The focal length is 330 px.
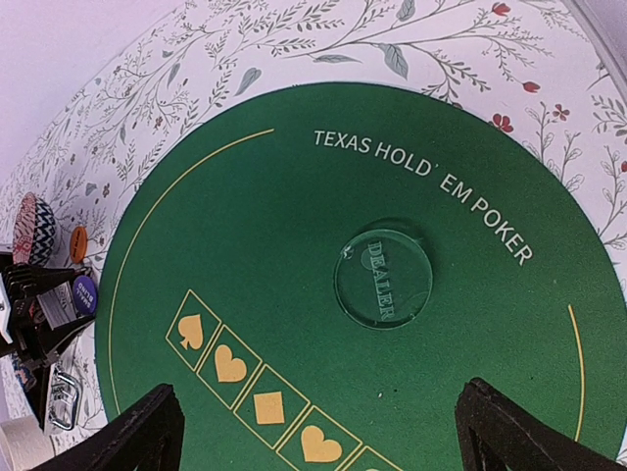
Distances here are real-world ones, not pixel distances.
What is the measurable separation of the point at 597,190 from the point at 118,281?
413mm

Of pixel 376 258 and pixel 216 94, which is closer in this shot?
pixel 376 258

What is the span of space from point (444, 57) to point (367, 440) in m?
0.26

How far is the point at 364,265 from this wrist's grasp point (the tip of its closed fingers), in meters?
0.12

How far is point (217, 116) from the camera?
276 mm

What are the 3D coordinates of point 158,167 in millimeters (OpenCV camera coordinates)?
(-154, -65, 299)

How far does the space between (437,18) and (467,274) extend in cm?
19.0

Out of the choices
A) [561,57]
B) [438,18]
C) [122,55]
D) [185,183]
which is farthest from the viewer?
[122,55]

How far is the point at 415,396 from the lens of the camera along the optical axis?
179 millimetres

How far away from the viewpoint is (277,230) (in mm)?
233

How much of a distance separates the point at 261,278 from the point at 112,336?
20.5 centimetres

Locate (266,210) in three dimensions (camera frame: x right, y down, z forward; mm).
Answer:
(-35, -16, 239)

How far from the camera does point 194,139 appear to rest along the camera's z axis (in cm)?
28.3

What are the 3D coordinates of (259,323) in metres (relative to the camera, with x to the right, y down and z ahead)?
(-0.040, 0.063, 0.229)

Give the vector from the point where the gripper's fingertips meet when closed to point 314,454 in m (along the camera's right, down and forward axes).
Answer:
(-0.002, 0.102, 0.105)

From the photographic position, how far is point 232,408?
0.751 feet

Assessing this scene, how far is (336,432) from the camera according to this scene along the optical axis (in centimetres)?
19.5

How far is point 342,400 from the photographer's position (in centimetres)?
19.7

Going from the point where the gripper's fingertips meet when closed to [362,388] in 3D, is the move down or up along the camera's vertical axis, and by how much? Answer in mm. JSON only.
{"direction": "down", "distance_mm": 44}

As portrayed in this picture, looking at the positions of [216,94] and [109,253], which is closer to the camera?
[216,94]

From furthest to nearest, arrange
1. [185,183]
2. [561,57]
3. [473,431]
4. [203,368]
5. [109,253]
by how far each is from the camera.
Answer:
[109,253], [185,183], [203,368], [561,57], [473,431]

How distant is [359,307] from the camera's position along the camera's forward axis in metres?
0.20

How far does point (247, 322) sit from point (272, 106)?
16.7 cm

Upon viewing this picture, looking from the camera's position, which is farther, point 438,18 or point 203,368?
point 203,368

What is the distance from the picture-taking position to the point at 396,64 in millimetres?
216

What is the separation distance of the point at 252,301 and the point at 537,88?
24.8 centimetres

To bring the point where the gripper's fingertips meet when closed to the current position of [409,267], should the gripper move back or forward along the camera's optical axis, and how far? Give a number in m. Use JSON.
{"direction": "forward", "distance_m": 0.096}
